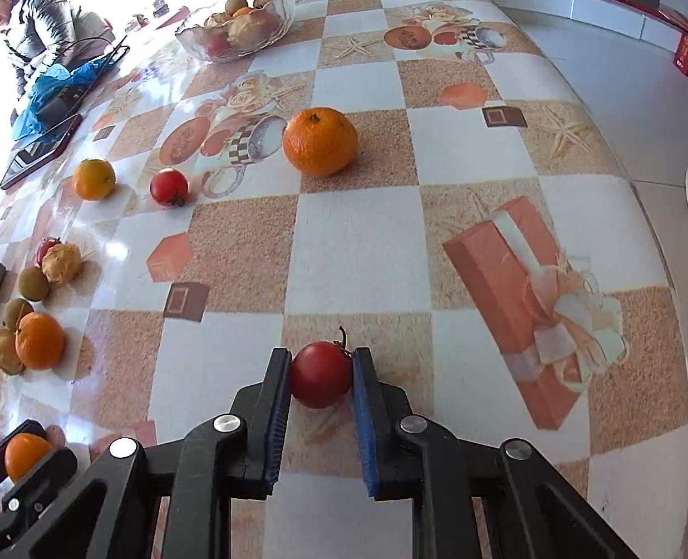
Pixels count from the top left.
1. distance camera the red tomato at (x=321, y=374)
Use a full sentence.
The range from the camera to the red tomato at (x=321, y=374) is 10.9cm.
2. Which is nearer to us in this shot, the spot at pixel (x=412, y=442) or the spot at pixel (x=484, y=258)? Use a full sentence.
Between the spot at pixel (x=412, y=442) and the spot at pixel (x=484, y=258), the one that comes first in depth is the spot at pixel (x=412, y=442).
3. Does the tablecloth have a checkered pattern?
Yes, it does.
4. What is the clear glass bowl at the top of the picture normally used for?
It is normally used for holding or serving food such as fruit.
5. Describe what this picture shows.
A black gripper holds a small red tomato above a table with a checkered cloth, with oranges, other small fruits and a glass bowl further away.
6. Between the spot at pixel (x=260, y=396) and the spot at pixel (x=235, y=459), what's closest to the camera? Use a full sentence.
Of the spot at pixel (x=260, y=396) and the spot at pixel (x=235, y=459), the one in front from the camera's view is the spot at pixel (x=235, y=459).
7. Is it the case that the spot at pixel (x=480, y=271) is closer to the camera than the spot at pixel (x=72, y=93)? (Y/N)
Y
